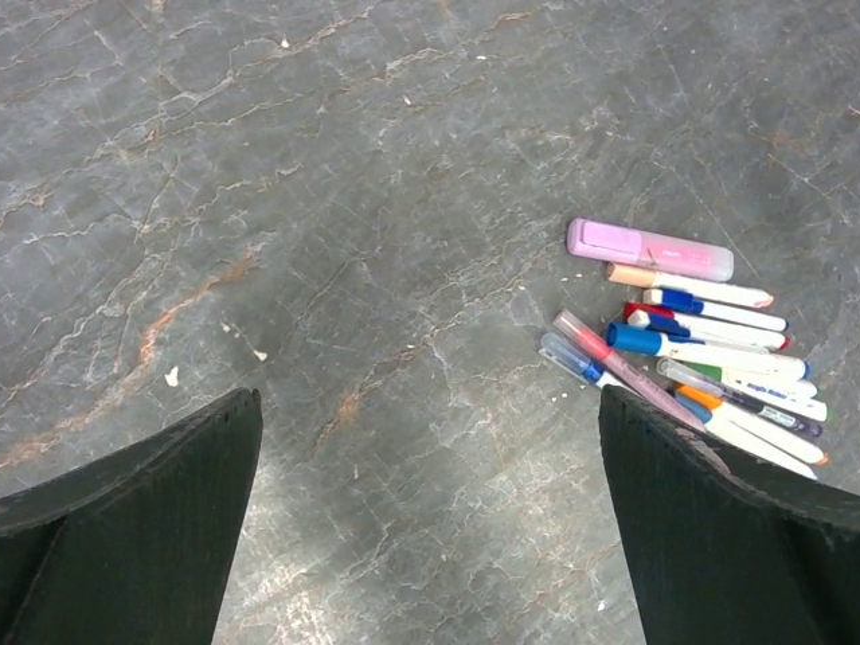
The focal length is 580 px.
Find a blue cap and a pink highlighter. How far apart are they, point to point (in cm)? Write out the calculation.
Blue cap: at (629, 339), depth ≈ 35.1 cm
Pink highlighter: at (605, 242), depth ≈ 36.1 cm
Gap in the image plane ≈ 6.1 cm
Depth gap = 36.1 - 35.1 = 1.0 cm
Distance = √(gap in the image plane² + depth gap²) = √(6.1² + 1.0²) = 6.2 cm
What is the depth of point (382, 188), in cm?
34.9
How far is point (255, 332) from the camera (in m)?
0.326
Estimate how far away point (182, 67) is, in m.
0.329
